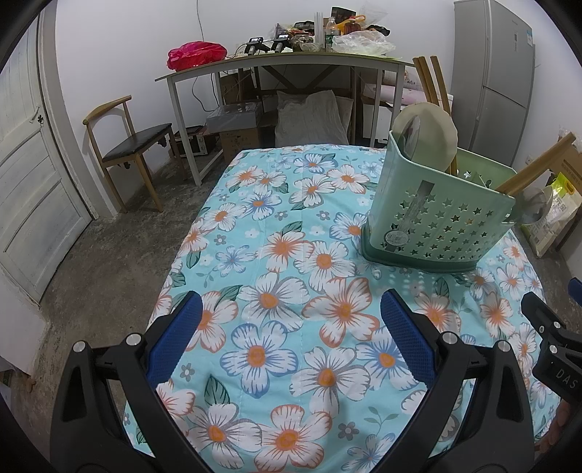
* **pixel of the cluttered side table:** 284,62
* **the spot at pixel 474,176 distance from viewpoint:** 7.5 inches
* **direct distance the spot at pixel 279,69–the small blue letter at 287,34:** not in this picture
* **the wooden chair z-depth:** 39.0 inches
